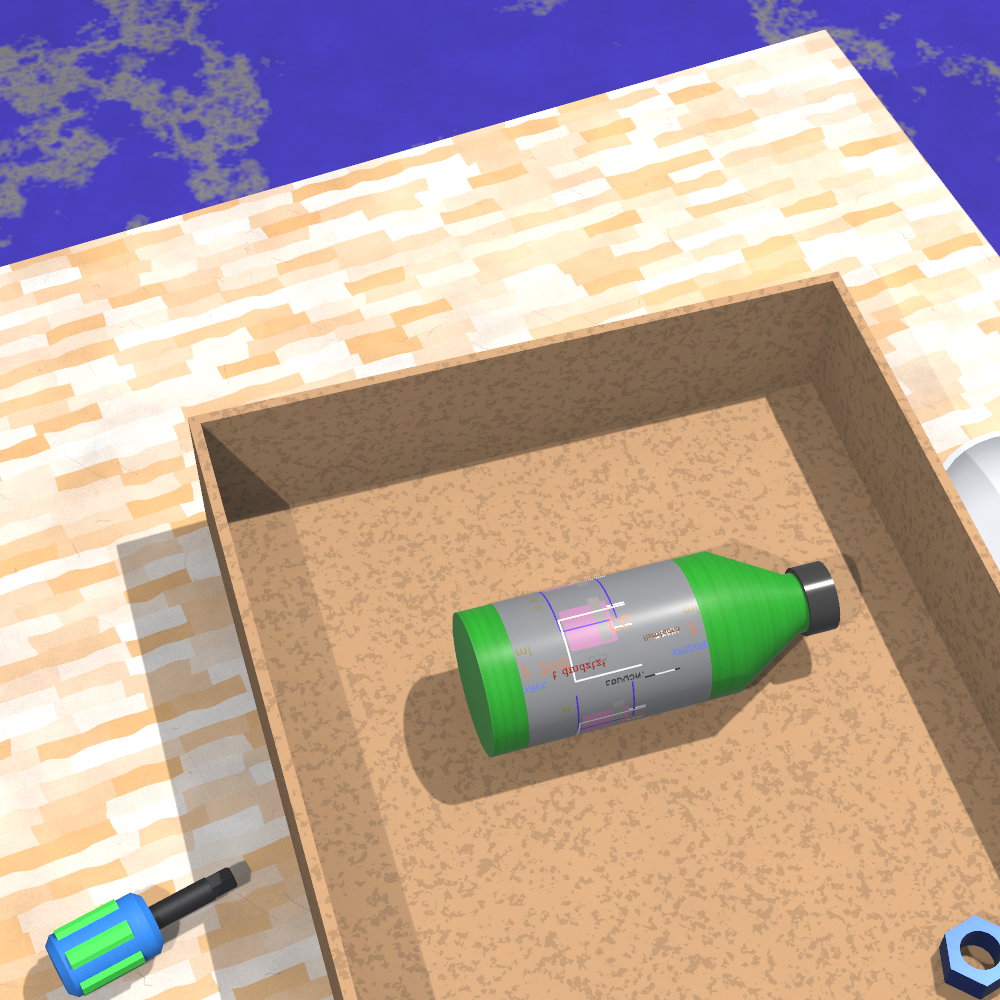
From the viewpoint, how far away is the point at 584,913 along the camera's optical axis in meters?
0.815

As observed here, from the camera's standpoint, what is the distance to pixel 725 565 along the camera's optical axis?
845 millimetres

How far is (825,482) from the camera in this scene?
0.943 metres

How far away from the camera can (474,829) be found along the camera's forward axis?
2.745 feet

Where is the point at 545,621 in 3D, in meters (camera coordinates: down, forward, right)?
(0.049, 0.824, 0.018)

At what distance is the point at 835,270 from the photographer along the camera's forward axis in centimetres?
102.6

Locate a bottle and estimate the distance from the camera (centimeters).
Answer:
(630, 645), 82.2 centimeters

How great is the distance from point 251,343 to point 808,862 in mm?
372

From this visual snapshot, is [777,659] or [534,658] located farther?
[777,659]

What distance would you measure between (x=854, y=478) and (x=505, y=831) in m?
0.244

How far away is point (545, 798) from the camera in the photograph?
845mm

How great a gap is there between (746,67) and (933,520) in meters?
0.350

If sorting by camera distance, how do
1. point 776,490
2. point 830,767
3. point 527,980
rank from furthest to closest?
point 776,490, point 830,767, point 527,980

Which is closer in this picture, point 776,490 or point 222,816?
point 222,816

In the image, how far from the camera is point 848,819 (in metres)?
0.841

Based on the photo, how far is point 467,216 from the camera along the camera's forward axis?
104.7cm

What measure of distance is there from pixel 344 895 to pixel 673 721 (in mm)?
159

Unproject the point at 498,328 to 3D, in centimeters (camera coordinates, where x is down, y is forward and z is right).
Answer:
(-8.4, 100.2, -0.1)
